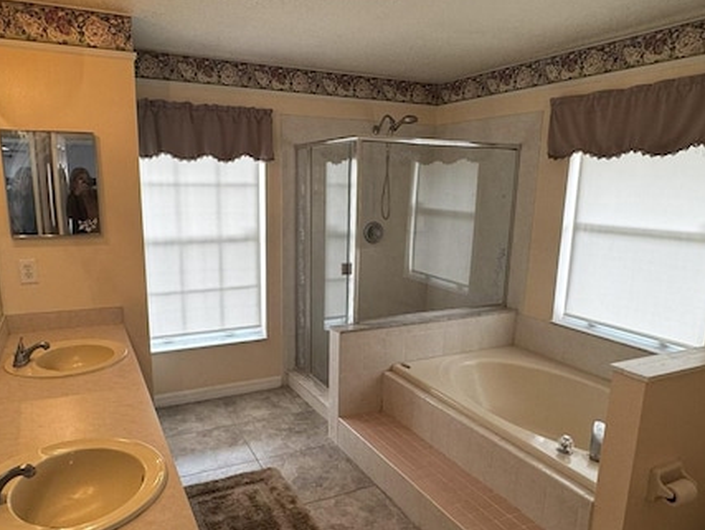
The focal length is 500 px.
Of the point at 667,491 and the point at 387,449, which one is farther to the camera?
the point at 387,449

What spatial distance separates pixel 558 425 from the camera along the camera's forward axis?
9.72 ft

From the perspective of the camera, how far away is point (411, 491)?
232cm

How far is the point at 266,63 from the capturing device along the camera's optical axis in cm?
338

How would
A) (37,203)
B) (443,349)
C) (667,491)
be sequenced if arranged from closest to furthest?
(667,491), (37,203), (443,349)

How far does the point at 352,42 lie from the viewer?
2894mm

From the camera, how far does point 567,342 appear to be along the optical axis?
3.15 meters

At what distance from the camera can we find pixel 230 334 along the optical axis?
3658 millimetres

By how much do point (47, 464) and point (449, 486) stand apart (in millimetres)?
1718

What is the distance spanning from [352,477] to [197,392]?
56.1 inches

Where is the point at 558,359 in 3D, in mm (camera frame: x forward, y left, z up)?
(3198, -1292, -601)

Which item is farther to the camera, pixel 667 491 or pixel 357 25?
pixel 357 25

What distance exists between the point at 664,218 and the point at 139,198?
8.89ft

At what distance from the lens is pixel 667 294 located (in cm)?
268

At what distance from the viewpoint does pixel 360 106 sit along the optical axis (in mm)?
3764

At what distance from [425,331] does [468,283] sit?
0.67 m

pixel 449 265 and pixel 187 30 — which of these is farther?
pixel 449 265

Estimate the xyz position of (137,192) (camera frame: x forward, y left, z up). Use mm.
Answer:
(2529, 1105, 368)

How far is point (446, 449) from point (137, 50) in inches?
115

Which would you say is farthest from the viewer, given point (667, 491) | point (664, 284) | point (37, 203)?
point (664, 284)

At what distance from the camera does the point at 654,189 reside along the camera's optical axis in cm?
274

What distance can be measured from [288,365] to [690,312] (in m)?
2.57

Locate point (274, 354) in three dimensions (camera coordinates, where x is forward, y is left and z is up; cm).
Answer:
(377, 60, -69)
